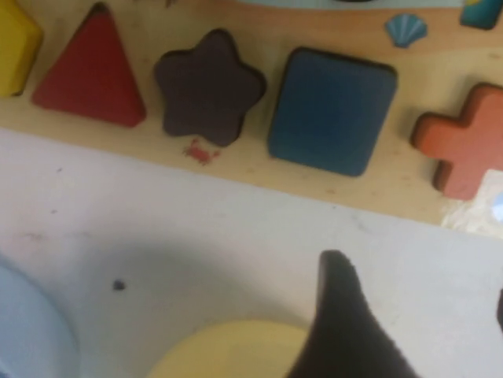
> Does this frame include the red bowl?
no
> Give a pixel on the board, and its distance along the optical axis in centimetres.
(330, 190), 16.7 cm
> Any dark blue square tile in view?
yes
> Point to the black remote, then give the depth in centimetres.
black remote not found
